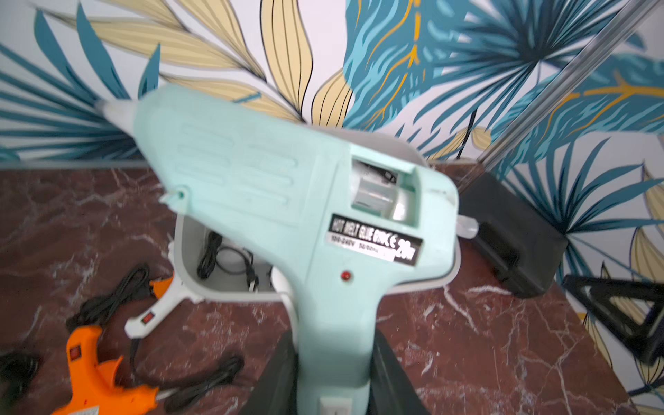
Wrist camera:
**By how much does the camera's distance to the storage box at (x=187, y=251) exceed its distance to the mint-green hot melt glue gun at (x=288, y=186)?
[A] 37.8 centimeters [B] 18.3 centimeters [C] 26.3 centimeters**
C

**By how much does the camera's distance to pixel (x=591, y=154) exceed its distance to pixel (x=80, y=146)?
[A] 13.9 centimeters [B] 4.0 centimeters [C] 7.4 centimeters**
C

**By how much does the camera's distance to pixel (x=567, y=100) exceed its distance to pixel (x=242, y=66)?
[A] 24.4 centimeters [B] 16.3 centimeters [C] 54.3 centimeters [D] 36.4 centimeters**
B

